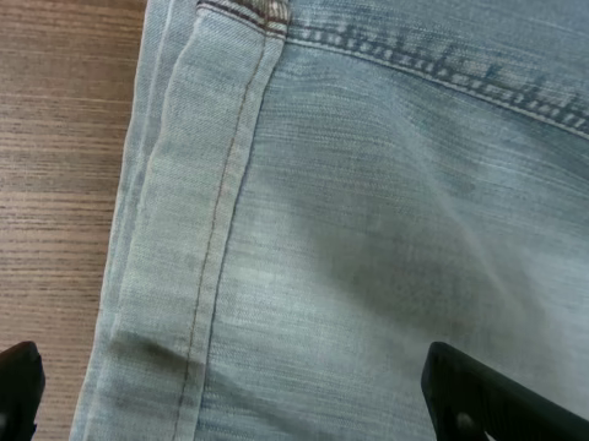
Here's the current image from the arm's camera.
<question>How should I move — left/right, up/down — so the gripper aims at the denim? Reply in plain English.</question>
<answer>Shift it 5.6 centimeters right and 0.8 centimeters up.</answer>
<question>Along the gripper's pointing direction, how far is the fingertip plane from the denim? Reply in plain English.</question>
<answer>About 7.7 centimeters.</answer>
